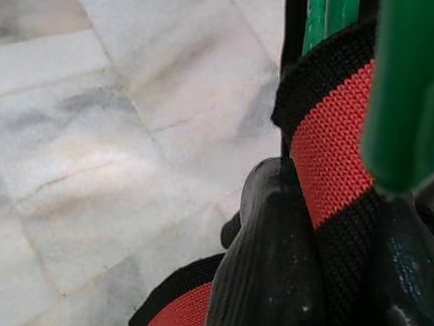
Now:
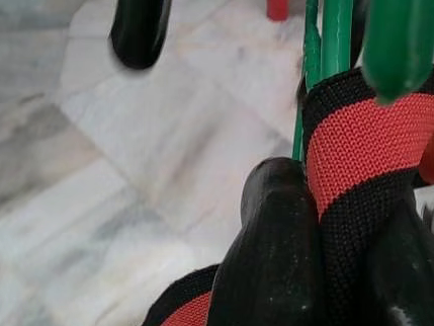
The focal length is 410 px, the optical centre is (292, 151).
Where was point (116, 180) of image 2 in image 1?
[99, 57]
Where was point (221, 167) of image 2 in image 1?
[209, 81]
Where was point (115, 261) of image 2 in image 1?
[75, 136]
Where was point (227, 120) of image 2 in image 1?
[230, 38]
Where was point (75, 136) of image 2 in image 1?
out of view
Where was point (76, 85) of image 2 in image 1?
out of view
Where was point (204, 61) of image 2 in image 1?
out of view
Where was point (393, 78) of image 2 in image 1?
on the gripper
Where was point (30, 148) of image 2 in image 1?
out of view
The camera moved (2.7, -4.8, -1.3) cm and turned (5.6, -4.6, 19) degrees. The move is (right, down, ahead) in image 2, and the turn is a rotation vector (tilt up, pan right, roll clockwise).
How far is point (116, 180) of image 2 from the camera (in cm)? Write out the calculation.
Same point in image 1: (99, 57)
Lens distortion: small
Without the rotation = (99, 57) rotated by (-5.6, 4.6, -19) degrees = (126, 159)
Parallax in y = 159 - 180 = -21 px
Pixels from centre = 159 - 151 = 8 px
Depth = (focal length * move down - pixels from centre * move ahead) / parallax = (410 * (-4.8) - 8 * (-1.3)) / (-21) = (-1968 - (-10.4)) / (-21) = -1957.6 / (-21) = 93.2 cm
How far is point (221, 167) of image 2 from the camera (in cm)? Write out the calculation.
Same point in image 1: (209, 81)
Lens distortion: small
Without the rotation = (209, 81) rotated by (-5.6, 4.6, -19) degrees = (232, 146)
Parallax in y = 146 - 167 = -21 px
Pixels from centre = 146 - 151 = -5 px
Depth = (focal length * move down - pixels from centre * move ahead) / parallax = (410 * (-4.8) - (-5) * (-1.3)) / (-21) = (-1968 - 6.5) / (-21) = -1974.5 / (-21) = 94.0 cm
